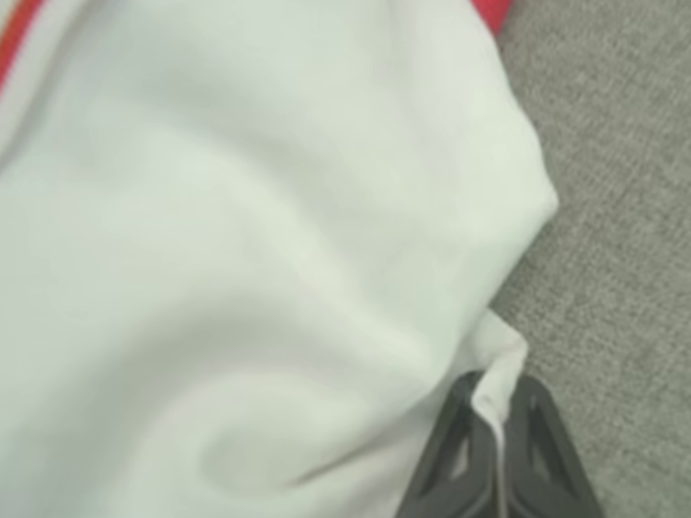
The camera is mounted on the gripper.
<question>Depth to the point at column 94, row 98, please. Reply in plain English.</question>
<answer>In this image, the depth of the point at column 94, row 98 is roughly 9cm.</answer>
<question>i need the depth for the point at column 507, row 294
Reply in plain English.</question>
<answer>The point at column 507, row 294 has a depth from the camera of 10cm.</answer>
<question>Tell me if the shirt at column 143, row 256 is nearer to the camera than 4cm. Return a boolean.</question>
<answer>false</answer>
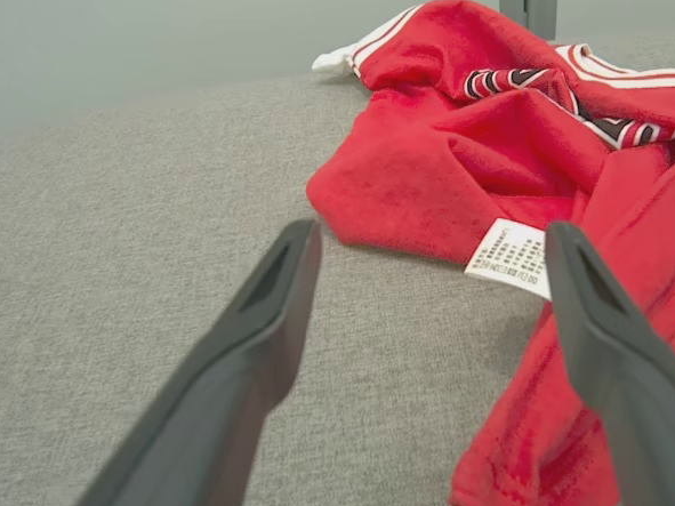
<question>Depth to the hem at column 529, row 489, please. Reply in plain English.</question>
<answer>In this image, the depth of the hem at column 529, row 489 is roughly 13cm.</answer>
<question>i need the depth for the point at column 567, row 458
Reply in plain English.</question>
<answer>The point at column 567, row 458 has a depth from the camera of 15cm.</answer>
<question>Tell me if the point at column 385, row 59 is nearer to the camera than 20cm. Return a boolean.</question>
<answer>false</answer>
